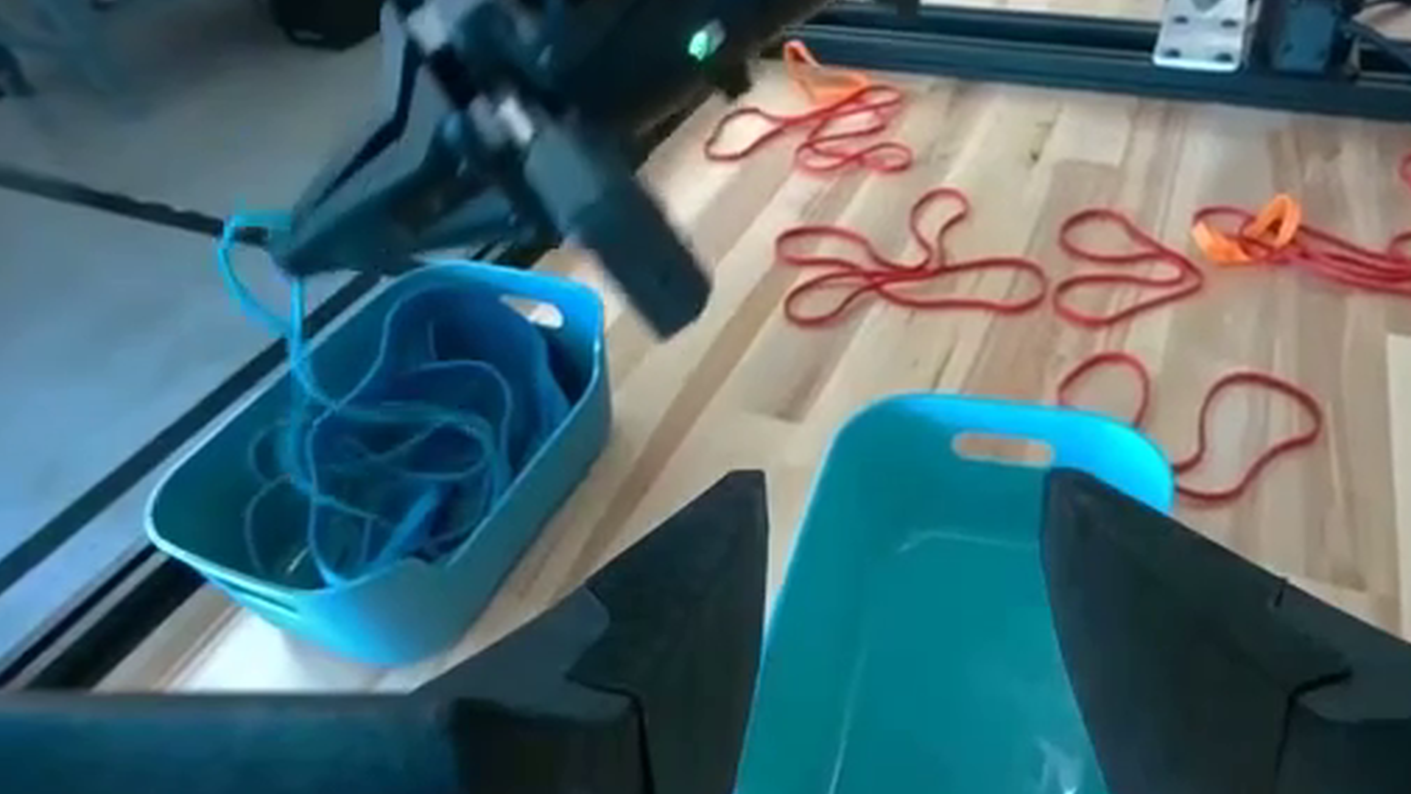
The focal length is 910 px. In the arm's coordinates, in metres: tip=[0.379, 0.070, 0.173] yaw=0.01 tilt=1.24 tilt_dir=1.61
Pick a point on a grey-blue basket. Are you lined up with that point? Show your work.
Grey-blue basket: at (213, 532)
Going straight down, the gripper lands: below the image
Gap right in the image ≈ -0.232 m
Gap up in the image ≈ 0.124 m
Image right, in the arm's axes = (cos(yaw), sin(yaw)) = (cos(0.01), sin(0.01)) = (1.000, 0.010)
Image up, in the arm's axes = (-sin(yaw), cos(yaw)) = (-0.010, 1.000)
Move = gap right * image right + gap up * image up = -0.232 * (1.000, 0.010) + 0.124 * (-0.010, 1.000) = (-0.233, 0.122) m
New position = tip + move = (0.379, 0.070) + (-0.233, 0.122) = (0.146, 0.192) m
Distance to move = sqrt((-0.233)^2 + 0.122^2) = 0.263 m
Lined up (within 0.02 m)? 0.263 >= 0.02, so no
